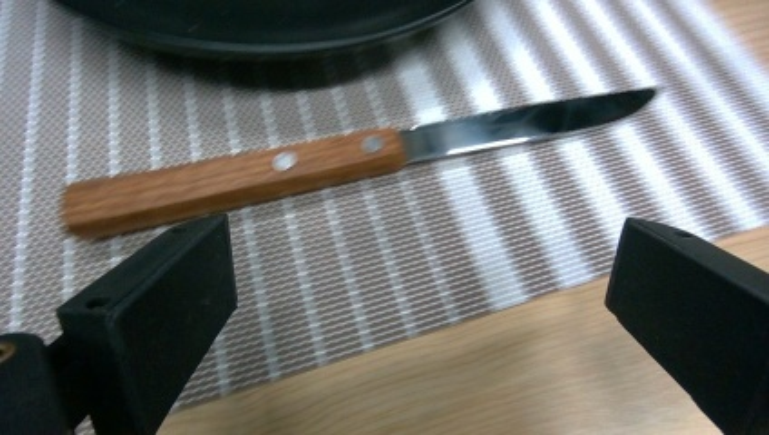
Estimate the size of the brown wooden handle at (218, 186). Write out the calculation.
True size ≈ 9.5 cm
Endpoints: (65, 214), (404, 153)
Apparent size = sqrt((404 - 65)^2 + (214 - 153)^2) = 344 px
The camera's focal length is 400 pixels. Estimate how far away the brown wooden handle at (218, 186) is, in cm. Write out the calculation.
Depth = focal length * true size / apparent size = 400 * 9.5 / 344 = 11.0 cm
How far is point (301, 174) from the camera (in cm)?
11.6
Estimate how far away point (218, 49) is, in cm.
11.6
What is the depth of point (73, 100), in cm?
13.5
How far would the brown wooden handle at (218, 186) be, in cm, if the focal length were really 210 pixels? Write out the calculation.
Depth = focal length * true size / apparent size = 210 * 9.5 / 344 = 5.8 cm
